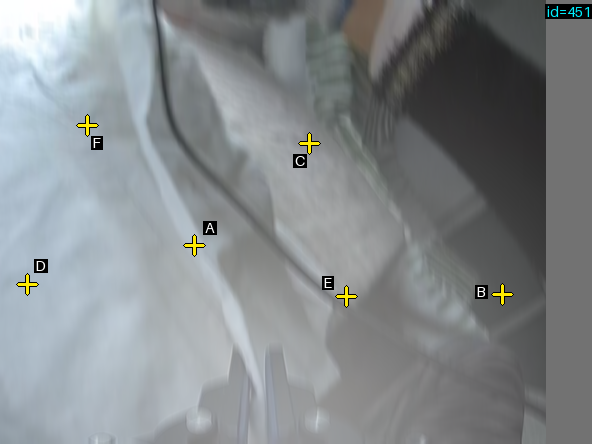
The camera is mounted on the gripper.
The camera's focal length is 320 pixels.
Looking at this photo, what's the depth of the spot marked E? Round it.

24 cm

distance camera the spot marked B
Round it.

120 cm

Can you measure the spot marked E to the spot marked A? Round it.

15 cm

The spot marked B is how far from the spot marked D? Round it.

164 cm

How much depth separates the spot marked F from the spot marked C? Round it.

31 cm

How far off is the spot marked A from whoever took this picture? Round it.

14 cm

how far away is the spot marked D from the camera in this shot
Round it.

8 cm

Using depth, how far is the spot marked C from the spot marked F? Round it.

35 cm

